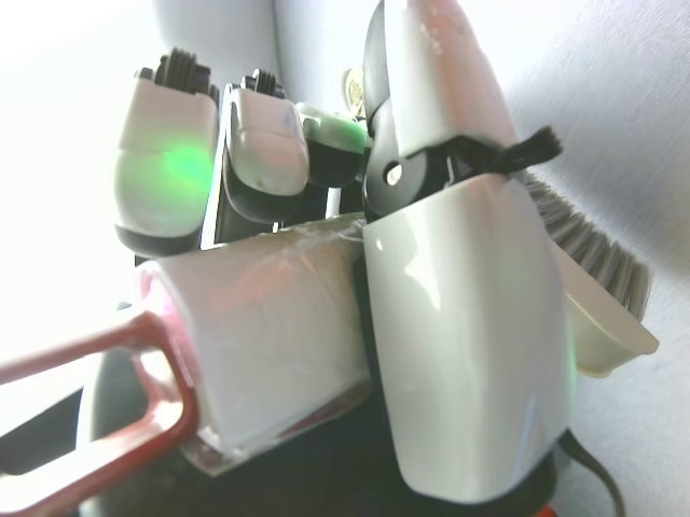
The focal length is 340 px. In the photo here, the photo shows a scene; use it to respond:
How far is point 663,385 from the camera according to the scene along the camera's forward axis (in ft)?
0.702

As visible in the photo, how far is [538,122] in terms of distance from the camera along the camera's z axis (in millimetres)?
188
